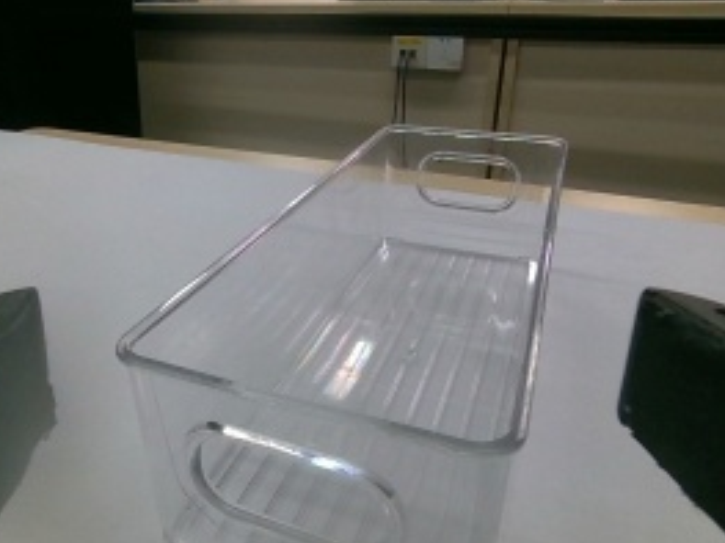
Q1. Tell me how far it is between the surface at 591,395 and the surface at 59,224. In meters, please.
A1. 0.347 meters

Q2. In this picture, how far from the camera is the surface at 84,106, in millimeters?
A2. 1266 millimeters

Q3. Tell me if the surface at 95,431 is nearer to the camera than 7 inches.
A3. no

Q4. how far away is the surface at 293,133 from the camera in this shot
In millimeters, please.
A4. 1656 millimeters

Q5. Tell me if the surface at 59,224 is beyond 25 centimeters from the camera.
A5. yes

